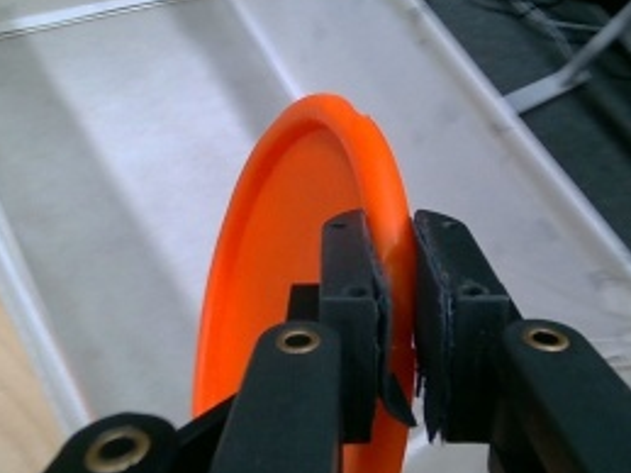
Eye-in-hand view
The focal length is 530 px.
[request] Point x=593, y=130 or the plate @ x=296, y=254, farther from camera?
[reply] Point x=593, y=130
[request] Point x=532, y=188 or point x=308, y=393, farther from camera?
[reply] Point x=532, y=188
[request] Point x=422, y=40 or point x=615, y=69, farther from camera?
[reply] Point x=615, y=69
